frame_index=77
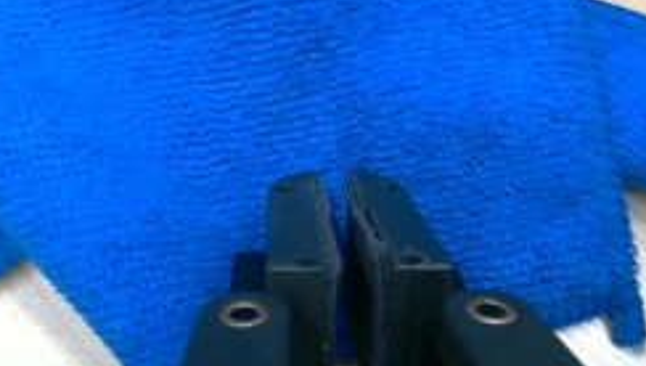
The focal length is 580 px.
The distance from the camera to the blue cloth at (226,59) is 9.6 centimeters.
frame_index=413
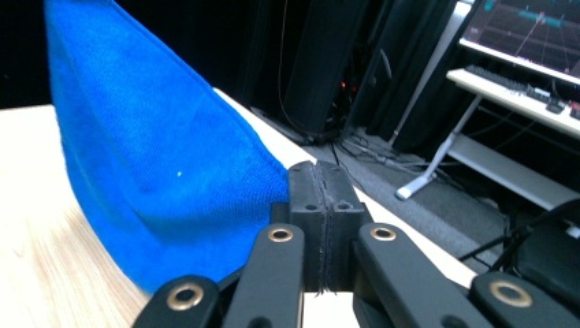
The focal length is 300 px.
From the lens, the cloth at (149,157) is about 17.1 centimeters away.
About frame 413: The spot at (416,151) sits 221.4 centimeters from the camera.
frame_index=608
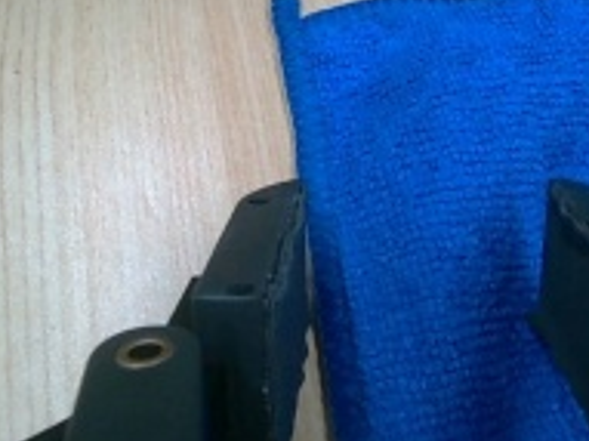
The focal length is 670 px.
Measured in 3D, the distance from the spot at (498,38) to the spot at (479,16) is 0.7 centimeters.
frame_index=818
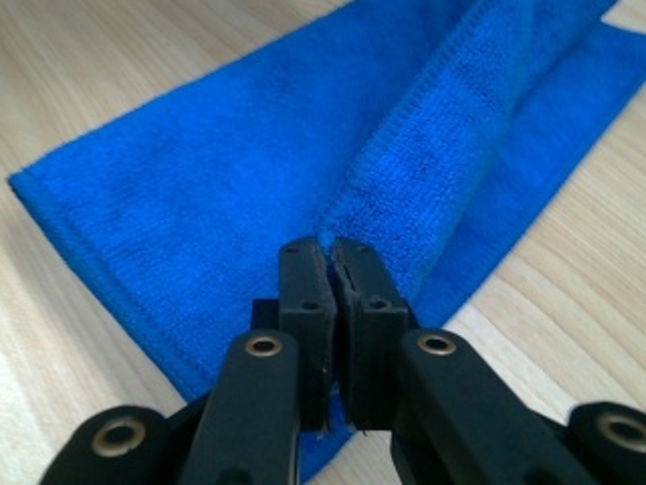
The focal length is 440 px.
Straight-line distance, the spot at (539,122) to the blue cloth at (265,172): 13.4 centimeters.
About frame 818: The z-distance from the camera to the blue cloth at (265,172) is 16.8 centimeters.
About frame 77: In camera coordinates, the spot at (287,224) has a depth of 8.2 centimeters.
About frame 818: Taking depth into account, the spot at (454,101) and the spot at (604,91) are 13.5 centimeters apart.
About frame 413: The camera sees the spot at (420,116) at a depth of 207.2 centimeters.
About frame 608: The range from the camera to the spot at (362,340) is 10.6 centimeters.
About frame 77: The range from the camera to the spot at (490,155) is 10.2 centimeters.
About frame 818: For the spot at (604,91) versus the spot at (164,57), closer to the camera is the spot at (164,57).
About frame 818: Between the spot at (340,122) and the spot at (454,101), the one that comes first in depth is the spot at (454,101).
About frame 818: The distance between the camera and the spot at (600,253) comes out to 18.5 centimeters.
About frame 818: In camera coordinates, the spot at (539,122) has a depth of 21.3 centimeters.
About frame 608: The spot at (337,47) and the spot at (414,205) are 3.8 centimeters apart.
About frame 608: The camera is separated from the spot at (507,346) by 9.5 centimeters.
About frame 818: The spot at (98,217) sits 13.7 centimeters from the camera.
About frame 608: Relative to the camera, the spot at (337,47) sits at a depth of 13.3 centimeters.
